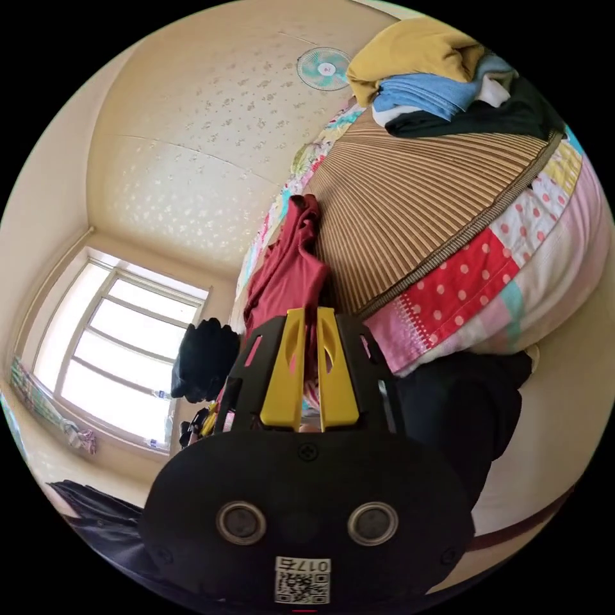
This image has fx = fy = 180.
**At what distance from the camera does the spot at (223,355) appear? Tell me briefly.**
Seen from the camera, the spot at (223,355) lies at a depth of 0.79 metres.

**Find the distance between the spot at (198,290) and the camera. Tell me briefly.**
From the viewpoint of this photo, the spot at (198,290) is 2.00 metres away.

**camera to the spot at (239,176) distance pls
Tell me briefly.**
The distance between the lens and the spot at (239,176) is 1.31 metres.

